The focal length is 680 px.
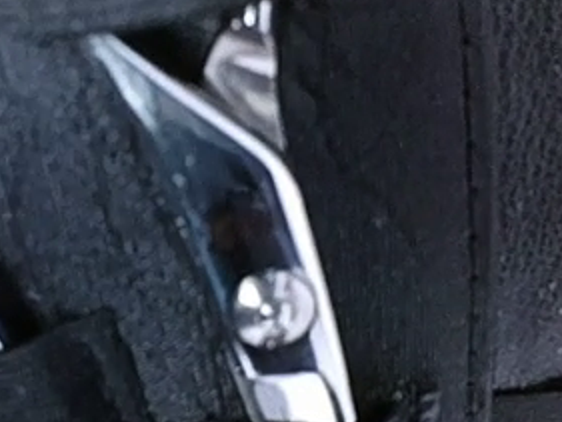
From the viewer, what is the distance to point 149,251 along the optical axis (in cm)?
6.4

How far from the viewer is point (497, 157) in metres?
0.068

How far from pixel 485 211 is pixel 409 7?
23mm

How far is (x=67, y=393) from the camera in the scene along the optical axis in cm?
6.4

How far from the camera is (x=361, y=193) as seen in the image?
66 millimetres

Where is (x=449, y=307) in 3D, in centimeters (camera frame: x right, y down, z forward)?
(1.9, 1.0, 7.3)

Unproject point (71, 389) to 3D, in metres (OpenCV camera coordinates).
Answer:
(-0.021, 0.018, 0.065)

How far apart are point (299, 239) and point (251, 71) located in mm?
17

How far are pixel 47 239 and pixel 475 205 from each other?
4.3 centimetres

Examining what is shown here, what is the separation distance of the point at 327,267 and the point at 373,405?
1.9cm

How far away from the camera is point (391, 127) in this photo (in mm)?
64

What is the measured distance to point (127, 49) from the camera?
0.176ft

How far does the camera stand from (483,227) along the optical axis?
0.070 m

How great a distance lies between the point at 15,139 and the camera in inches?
2.28

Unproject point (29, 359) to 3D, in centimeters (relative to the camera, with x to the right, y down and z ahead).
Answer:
(-2.4, 1.4, 6.1)

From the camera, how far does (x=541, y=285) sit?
76 millimetres
